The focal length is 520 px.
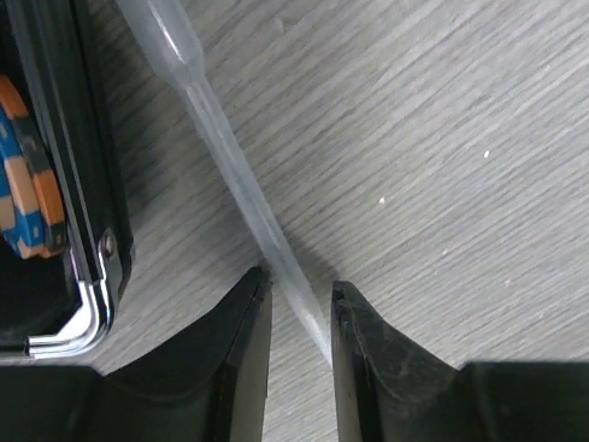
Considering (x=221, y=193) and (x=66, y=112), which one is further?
(x=221, y=193)

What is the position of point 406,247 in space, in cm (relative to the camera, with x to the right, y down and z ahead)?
(3.2, 0.8, 14.8)

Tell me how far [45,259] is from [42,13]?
5.4cm

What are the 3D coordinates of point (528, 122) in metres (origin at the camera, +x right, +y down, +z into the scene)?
(0.059, -0.025, 0.130)

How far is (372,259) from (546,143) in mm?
55

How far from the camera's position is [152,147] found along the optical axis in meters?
0.131

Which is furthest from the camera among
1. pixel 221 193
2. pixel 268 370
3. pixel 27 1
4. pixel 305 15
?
pixel 268 370

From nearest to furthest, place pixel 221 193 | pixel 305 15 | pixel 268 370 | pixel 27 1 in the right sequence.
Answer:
1. pixel 27 1
2. pixel 305 15
3. pixel 221 193
4. pixel 268 370

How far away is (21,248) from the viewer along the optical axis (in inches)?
4.19

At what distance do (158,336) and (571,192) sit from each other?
12.7 cm

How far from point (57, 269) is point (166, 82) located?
0.049 m

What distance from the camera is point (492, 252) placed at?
0.149 metres

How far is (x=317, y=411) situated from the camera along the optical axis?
0.590 ft

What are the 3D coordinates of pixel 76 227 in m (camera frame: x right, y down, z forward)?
(-0.041, 0.001, 0.100)

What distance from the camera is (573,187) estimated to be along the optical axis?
0.458 ft

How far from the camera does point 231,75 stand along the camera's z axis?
123mm

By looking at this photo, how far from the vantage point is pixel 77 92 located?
10.0cm

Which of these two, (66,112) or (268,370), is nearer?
(66,112)

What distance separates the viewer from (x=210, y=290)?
0.503 ft

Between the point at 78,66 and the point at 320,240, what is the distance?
0.246ft

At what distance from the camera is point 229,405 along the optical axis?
8.4 centimetres

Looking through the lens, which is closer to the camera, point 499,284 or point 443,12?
point 443,12

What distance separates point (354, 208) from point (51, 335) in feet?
0.260
